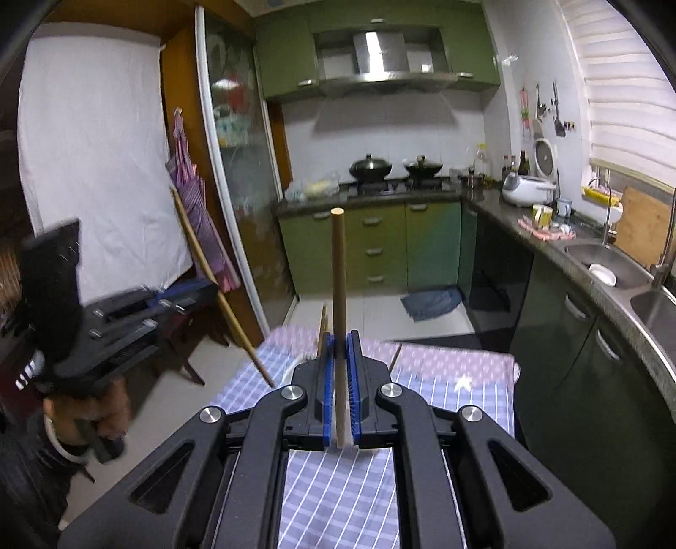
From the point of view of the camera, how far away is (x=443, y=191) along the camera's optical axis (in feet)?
5.292

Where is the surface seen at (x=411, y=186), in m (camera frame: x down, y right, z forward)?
(-0.660, 0.543, 1.735)

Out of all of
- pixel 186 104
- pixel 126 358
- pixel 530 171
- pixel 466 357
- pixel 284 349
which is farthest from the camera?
pixel 530 171

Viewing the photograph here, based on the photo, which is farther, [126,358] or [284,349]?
[284,349]

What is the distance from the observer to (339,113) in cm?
183.6

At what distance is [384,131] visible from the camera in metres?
1.873

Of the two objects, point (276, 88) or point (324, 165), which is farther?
point (324, 165)

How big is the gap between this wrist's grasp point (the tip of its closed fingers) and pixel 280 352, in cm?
53.0

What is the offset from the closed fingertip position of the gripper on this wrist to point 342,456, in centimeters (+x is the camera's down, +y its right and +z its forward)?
(26.1, 1.0, 23.3)

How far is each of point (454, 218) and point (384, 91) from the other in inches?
44.65

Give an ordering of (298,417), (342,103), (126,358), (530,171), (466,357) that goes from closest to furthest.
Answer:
(298,417), (126,358), (466,357), (530,171), (342,103)

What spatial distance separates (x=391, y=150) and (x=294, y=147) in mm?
816

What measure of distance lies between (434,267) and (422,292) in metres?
0.232

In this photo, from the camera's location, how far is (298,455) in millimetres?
371

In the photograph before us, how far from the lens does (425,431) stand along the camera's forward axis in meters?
0.063

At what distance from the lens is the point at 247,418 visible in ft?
0.235

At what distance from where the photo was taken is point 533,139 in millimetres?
1171

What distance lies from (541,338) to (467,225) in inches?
38.14

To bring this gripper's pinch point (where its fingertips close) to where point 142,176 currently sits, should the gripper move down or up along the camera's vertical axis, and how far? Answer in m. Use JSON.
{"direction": "up", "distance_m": 0.516}

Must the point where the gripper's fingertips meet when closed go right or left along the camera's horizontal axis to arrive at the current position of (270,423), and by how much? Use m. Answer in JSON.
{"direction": "left", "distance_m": 0.021}

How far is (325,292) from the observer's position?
2.070 metres

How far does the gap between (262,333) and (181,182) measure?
998 millimetres

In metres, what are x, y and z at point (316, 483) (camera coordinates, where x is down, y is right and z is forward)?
(0.327, -0.032, 0.320)

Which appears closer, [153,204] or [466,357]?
[466,357]

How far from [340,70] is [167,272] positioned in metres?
1.985

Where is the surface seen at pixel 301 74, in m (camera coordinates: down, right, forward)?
(-1.423, -0.241, 1.396)

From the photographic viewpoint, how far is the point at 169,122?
3.271 feet
